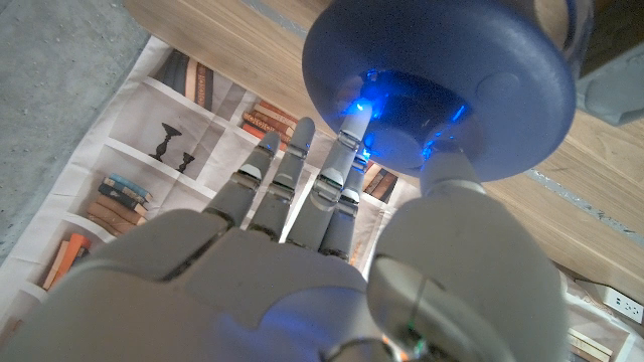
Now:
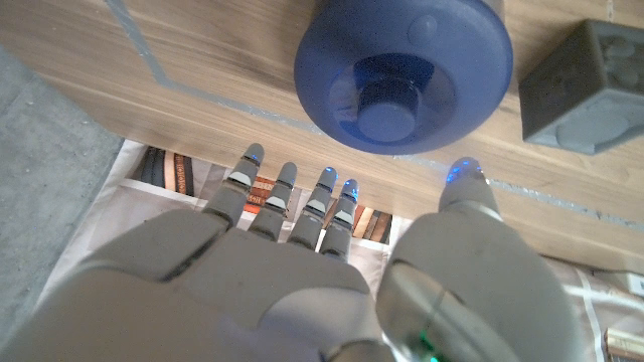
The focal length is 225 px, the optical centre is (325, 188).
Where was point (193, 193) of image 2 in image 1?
[211, 108]
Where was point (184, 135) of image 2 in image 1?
[211, 41]
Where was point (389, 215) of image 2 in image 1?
[395, 177]
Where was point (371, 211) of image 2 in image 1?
[378, 168]
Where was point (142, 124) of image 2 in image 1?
[171, 20]
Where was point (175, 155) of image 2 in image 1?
[198, 64]
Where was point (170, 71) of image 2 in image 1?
out of view
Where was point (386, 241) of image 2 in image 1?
[386, 200]
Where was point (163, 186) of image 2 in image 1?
[183, 94]
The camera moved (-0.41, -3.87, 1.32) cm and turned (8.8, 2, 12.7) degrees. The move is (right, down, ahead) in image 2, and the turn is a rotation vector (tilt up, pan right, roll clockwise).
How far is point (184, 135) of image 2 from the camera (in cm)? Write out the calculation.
In image 1: (211, 41)
Lens distortion: small, but non-square pixels can throw off triangulation
Depth: about 42.5 cm
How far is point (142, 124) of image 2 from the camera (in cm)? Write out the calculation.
In image 1: (171, 20)
Lens distortion: small, but non-square pixels can throw off triangulation
Depth: about 42.1 cm
